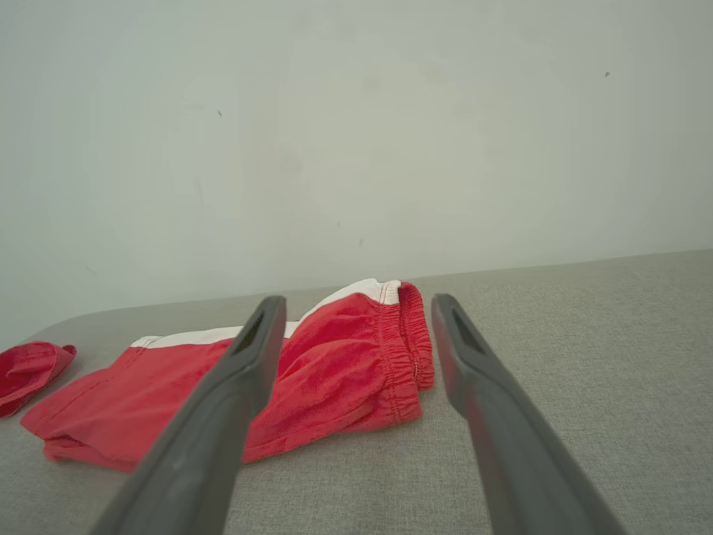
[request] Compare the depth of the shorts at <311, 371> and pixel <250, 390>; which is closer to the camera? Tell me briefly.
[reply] From the camera's viewpoint, the closer of the shorts at <311, 371> and pixel <250, 390> is pixel <250, 390>.
